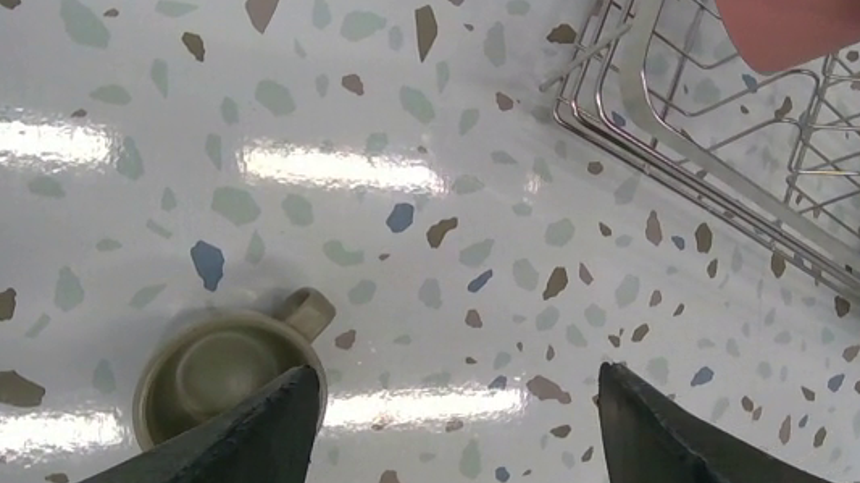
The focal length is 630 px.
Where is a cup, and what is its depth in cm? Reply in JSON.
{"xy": [220, 361], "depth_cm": 26.8}
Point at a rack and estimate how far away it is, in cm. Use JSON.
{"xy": [797, 155], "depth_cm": 42.6}
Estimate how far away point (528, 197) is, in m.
0.336
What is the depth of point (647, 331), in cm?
38.0
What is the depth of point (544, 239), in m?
0.343
